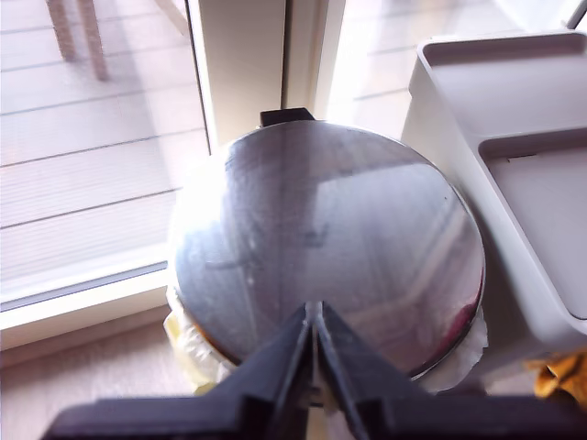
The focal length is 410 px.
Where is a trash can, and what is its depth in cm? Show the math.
Location: (322, 248)
Endpoints: (169, 251), (484, 257)
Span in the image = sqrt((484 - 169)^2 + (257 - 251)^2) = 315 px
True span ≈ 28.6 cm
Distance = focal length * true span / span in the image = 410 * 28.6 / 315 = 37.2 cm
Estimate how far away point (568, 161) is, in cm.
45.6
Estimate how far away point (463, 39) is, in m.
0.535
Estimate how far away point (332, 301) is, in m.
0.347
